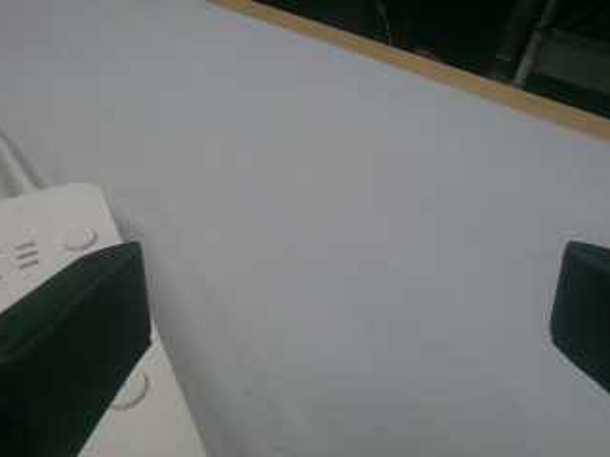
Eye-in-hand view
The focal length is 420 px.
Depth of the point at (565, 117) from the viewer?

In this image, the depth of the point at (565, 117) is roughly 15.7 inches.

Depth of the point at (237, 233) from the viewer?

In this image, the depth of the point at (237, 233) is roughly 9.9 inches.

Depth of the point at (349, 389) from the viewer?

In this image, the depth of the point at (349, 389) is roughly 7.3 inches.

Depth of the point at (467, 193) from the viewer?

In this image, the depth of the point at (467, 193) is roughly 11.6 inches.

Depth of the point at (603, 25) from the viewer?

In this image, the depth of the point at (603, 25) is roughly 57.7 inches.

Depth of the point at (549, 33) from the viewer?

In this image, the depth of the point at (549, 33) is roughly 58.2 inches.

